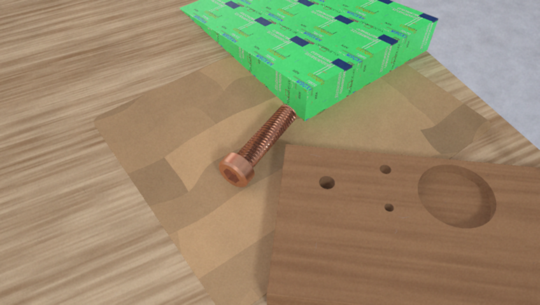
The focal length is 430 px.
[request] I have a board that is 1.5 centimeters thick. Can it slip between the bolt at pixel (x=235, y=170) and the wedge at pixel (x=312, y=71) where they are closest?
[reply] No
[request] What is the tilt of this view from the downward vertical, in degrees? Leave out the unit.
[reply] 39
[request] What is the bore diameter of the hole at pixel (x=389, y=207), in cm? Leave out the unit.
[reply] 0.6
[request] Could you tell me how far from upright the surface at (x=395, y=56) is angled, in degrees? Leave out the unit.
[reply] 0
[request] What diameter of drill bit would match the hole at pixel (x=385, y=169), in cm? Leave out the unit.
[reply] 0.8
